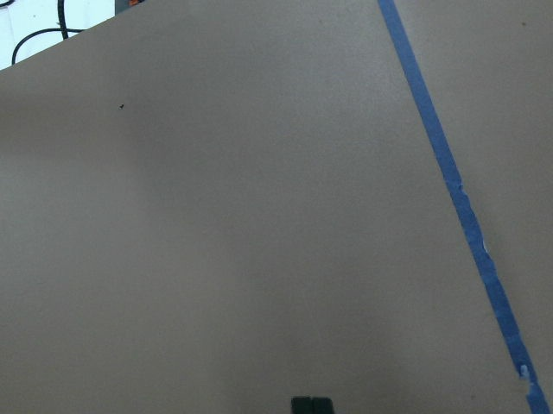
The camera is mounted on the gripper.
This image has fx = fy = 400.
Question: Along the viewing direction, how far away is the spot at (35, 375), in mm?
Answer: Roughly 312 mm.

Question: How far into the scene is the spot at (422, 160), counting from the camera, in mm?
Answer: Roughly 267 mm.

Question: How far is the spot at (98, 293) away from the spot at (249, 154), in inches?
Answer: Roughly 6.3 in.

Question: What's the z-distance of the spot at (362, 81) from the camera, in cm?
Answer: Roughly 28.2 cm.

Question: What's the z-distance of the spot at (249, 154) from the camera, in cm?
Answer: Roughly 29.5 cm.

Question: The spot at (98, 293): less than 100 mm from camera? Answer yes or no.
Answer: No.

